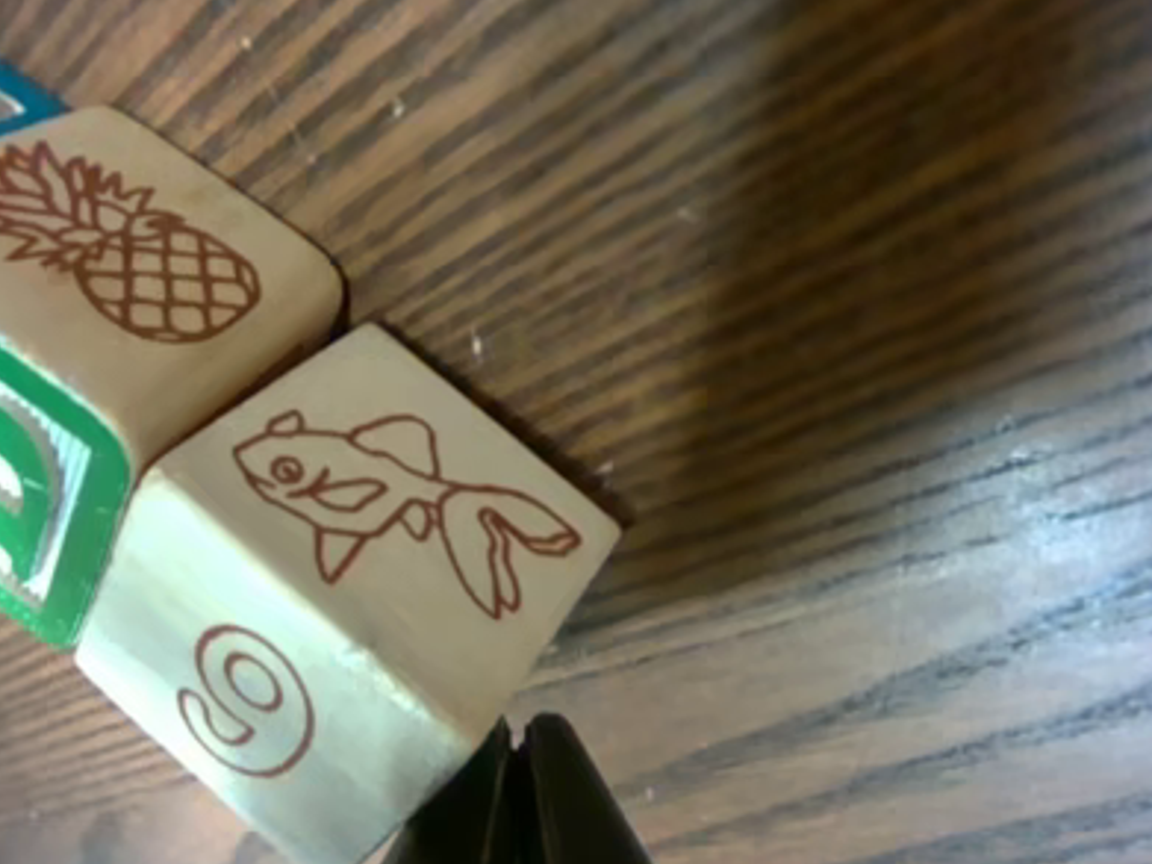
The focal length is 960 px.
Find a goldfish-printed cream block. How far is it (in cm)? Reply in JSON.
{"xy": [357, 555], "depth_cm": 7.5}
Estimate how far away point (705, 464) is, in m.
0.087
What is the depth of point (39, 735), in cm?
16.2
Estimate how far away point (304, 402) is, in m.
0.082
